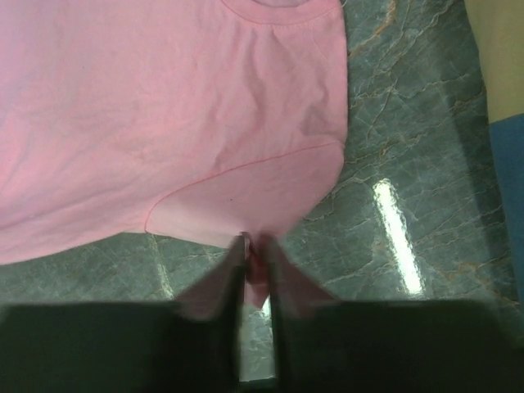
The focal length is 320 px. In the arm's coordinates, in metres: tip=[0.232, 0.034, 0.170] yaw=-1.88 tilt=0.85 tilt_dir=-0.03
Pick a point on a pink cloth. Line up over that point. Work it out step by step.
Pink cloth: at (184, 119)
Where the gripper would land: (308, 209)
Error right in the image ≈ -0.126 m
Error up in the image ≈ 0.091 m
Image right, in the arm's axes = (cos(yaw), sin(yaw)) = (cos(-1.88), sin(-1.88)) = (-0.304, -0.953)
Image up, in the arm's axes = (-sin(yaw), cos(yaw)) = (0.953, -0.304)
Move = error right · image right + error up · image up = -0.126 · (-0.304, -0.953) + 0.091 · (0.953, -0.304) = (0.125, 0.092) m
New position = tip + move = (0.232, 0.034) + (0.125, 0.092) = (0.357, 0.126) m
Length of the move = √(0.125² + 0.092²) = 0.155 m
Lined up already (within 0.02 m)? 0.155 ≥ 0.02, so no
